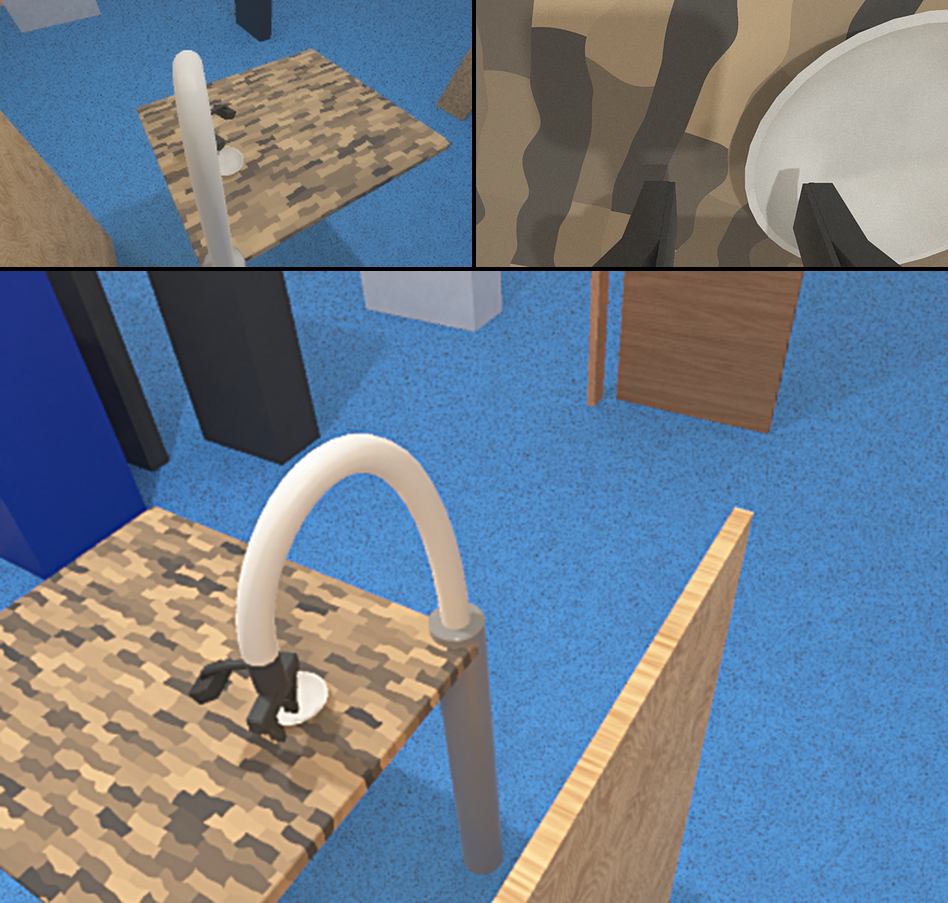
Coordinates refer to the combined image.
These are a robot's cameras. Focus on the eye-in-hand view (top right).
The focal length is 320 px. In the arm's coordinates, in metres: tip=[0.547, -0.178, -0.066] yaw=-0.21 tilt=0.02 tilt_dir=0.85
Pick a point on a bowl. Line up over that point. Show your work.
Bowl: at (863, 138)
Going straight down, the gripper lands at: (731, 162)
Gap right in the image ≈ 0.046 m
Gap up in the image ≈ 0.015 m
Image right, in the arm's axes = (cos(yaw), sin(yaw)) = (cos(-0.21), sin(-0.21)) = (0.978, -0.208)
Image up, in the arm's axes = (-sin(yaw), cos(yaw)) = (0.208, 0.978)
Move = gap right * image right + gap up * image up = 0.046 * (0.978, -0.208) + 0.015 * (0.208, 0.978) = (0.048, 0.005) m
Goal = tip + move = (0.547, -0.178) + (0.048, 0.005) = (0.595, -0.173) m
Distance to move = sqrt(0.048^2 + 0.005^2) = 0.048 m
Lined up before the move (within 0.02 m)? 0.048 >= 0.02, so no
